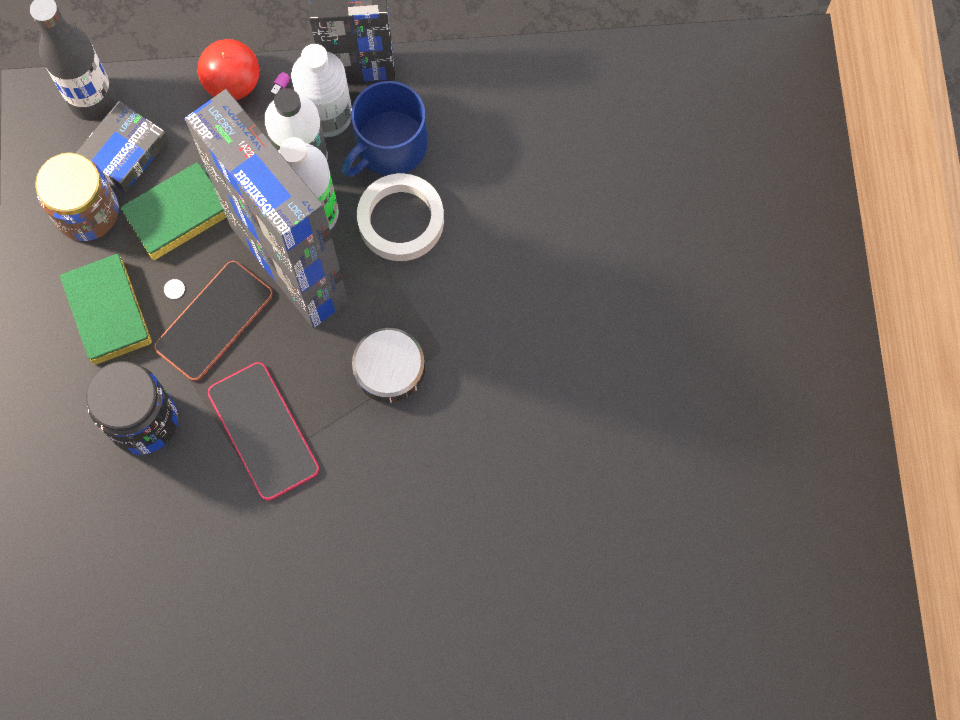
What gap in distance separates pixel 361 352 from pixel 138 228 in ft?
1.036

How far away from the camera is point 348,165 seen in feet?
6.220

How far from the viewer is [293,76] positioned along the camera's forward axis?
6.142ft

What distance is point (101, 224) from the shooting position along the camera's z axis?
190.6 cm

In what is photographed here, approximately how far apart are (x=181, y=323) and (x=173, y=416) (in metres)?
0.123

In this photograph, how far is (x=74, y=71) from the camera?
1.856 m

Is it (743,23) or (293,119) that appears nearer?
(293,119)

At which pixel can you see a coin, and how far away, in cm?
(174,289), 191.5 cm

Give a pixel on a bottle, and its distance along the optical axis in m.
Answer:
(324, 87), 1.860 m

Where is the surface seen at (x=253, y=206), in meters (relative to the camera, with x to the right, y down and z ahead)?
(-0.234, -0.159, 1.633)

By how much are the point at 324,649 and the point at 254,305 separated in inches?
16.51

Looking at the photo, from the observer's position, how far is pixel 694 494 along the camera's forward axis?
184.8 centimetres

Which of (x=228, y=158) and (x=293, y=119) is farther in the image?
(x=293, y=119)

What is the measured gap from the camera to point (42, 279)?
1922 millimetres

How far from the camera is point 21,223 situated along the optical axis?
1.943 metres

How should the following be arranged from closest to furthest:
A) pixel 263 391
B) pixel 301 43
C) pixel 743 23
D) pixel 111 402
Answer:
pixel 111 402, pixel 263 391, pixel 743 23, pixel 301 43

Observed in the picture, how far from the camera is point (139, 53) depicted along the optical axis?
9.402ft

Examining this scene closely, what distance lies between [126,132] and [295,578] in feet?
1.933

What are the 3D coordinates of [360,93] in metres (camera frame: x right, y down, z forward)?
(-0.144, -0.320, 1.899)
